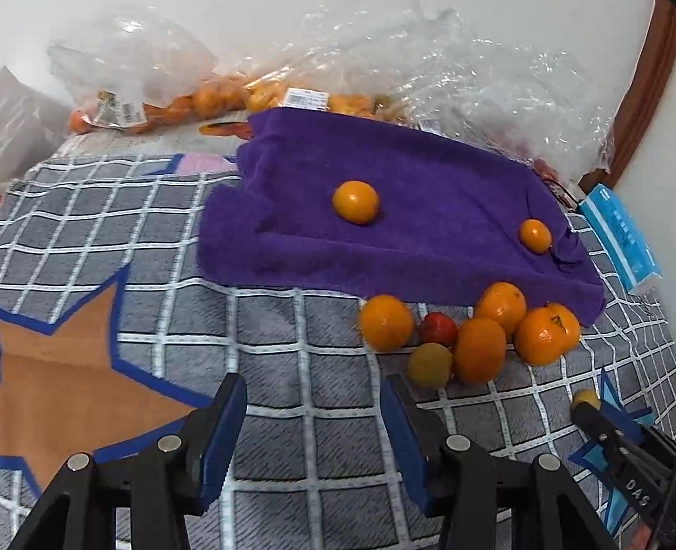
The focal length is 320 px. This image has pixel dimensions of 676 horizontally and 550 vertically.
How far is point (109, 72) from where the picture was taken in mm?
197

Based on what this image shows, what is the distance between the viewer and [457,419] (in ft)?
0.557

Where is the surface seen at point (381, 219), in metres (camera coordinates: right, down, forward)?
(0.037, -0.046, 0.264)

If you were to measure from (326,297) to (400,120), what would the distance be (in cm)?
26.8

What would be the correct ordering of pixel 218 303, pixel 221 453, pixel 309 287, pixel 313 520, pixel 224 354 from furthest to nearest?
pixel 309 287, pixel 218 303, pixel 224 354, pixel 313 520, pixel 221 453

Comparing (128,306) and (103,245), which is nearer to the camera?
(128,306)

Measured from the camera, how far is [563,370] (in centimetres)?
21.1

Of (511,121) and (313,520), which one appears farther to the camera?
(511,121)

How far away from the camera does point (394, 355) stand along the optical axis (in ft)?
0.626

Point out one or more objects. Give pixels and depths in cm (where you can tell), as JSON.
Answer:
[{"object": "red fruit", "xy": [438, 329], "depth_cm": 18.8}, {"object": "purple towel", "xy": [403, 208], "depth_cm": 28.4}, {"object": "lone yellow-green fruit", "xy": [585, 400]}]

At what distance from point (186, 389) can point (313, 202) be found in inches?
6.56

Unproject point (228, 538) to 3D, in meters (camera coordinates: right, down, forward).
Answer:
(-0.047, 0.117, 0.102)

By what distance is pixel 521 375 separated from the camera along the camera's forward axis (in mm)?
200

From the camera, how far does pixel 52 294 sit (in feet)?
0.519

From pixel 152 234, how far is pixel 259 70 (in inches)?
10.43

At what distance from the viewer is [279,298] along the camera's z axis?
19.9 cm

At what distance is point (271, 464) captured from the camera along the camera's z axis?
5.15 inches

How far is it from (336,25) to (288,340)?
1.200 ft
